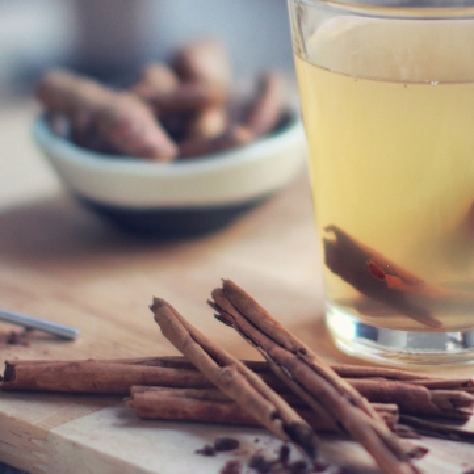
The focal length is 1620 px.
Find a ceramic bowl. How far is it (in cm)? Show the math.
Position in the image: (176, 181)
Opposite edges: (63, 184), (300, 171)
Size in pixels = √((300 − 63)² + (184 − 171)²) = 237 px
Real size ≈ 8.4 cm
Distance from the camera = focal length × real size ÷ size in pixels = 1620 × 8.4 ÷ 237 = 57.4 cm
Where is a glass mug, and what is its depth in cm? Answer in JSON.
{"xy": [448, 142], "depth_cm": 45.2}
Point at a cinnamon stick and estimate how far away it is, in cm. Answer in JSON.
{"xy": [189, 377], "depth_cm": 44.9}
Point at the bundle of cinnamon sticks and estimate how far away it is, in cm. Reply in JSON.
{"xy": [273, 390], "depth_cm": 44.2}
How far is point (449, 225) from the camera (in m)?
0.461
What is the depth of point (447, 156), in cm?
45.3
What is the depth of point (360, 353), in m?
0.477
